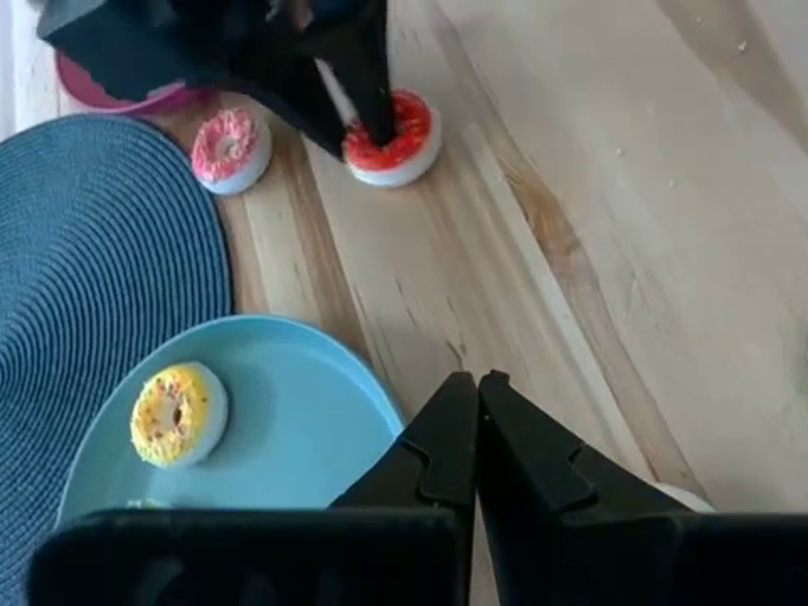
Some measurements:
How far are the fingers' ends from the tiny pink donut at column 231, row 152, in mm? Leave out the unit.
244
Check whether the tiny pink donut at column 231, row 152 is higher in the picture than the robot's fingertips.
yes
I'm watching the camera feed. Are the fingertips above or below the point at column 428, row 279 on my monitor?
below
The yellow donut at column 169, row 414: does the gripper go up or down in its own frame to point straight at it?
down
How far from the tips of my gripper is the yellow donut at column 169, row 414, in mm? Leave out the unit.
193
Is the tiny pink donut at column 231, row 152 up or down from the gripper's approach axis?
up
